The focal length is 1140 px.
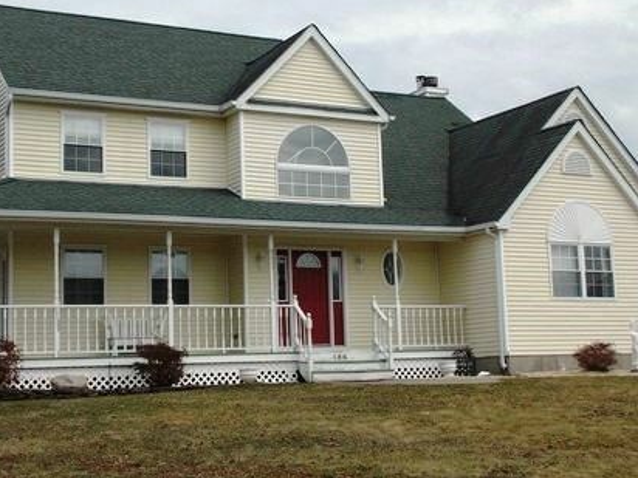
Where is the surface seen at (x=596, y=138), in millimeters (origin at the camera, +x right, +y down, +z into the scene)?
(7046, -2555, 29113)

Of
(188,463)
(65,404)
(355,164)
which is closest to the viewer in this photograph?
(188,463)

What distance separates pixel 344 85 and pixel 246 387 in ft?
28.2

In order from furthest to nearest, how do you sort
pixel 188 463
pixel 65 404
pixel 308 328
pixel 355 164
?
pixel 355 164 > pixel 308 328 > pixel 65 404 > pixel 188 463

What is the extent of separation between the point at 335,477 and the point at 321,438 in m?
2.34

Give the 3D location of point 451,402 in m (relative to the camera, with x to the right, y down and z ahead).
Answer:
(2.00, 2.48, 17.44)

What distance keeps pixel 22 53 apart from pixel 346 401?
11.6m

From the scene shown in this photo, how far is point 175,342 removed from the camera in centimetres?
2324

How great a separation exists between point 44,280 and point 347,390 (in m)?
7.04

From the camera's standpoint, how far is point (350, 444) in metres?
13.8

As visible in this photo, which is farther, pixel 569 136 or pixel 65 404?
pixel 569 136

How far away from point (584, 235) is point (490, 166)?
295 centimetres

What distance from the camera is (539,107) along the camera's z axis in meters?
28.3

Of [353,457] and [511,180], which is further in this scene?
[511,180]

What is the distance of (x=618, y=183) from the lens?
26862 mm

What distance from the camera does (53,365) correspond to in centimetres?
2092

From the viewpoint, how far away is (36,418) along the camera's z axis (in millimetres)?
16375

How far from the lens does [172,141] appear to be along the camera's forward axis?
25352 millimetres

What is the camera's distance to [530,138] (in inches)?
1077

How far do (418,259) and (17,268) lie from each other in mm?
9459

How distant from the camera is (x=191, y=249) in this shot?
24.7 m

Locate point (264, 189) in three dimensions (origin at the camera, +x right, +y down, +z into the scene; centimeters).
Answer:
(-122, -110, 2533)
